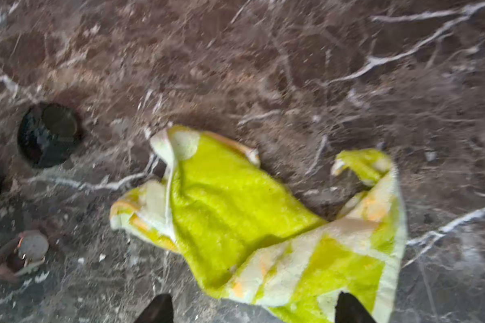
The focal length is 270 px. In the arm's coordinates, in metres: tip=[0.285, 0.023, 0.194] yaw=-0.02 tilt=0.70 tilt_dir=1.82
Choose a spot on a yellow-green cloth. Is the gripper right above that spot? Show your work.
Yellow-green cloth: at (264, 254)
Spot straight below the gripper: (291, 249)
Gap right in the image ~ -0.026 m
Gap up in the image ~ -0.005 m
Image right, in the arm's axes = (cos(yaw), sin(yaw)) = (cos(-0.02), sin(-0.02)) = (1.000, -0.020)
Image up, in the arm's axes = (-sin(yaw), cos(yaw)) = (0.020, 1.000)
Move = gap right * image right + gap up * image up = -0.026 * (1.000, -0.020) + (-0.005) * (0.020, 1.000) = (-0.026, -0.004) m
New position = tip + move = (0.285, 0.023) + (-0.026, -0.004) = (0.259, 0.019) m
Distance to move = sqrt((-0.026)**2 + (-0.004)**2) = 0.026 m
Lined up (within 0.02 m)? 0.026 >= 0.02, so no
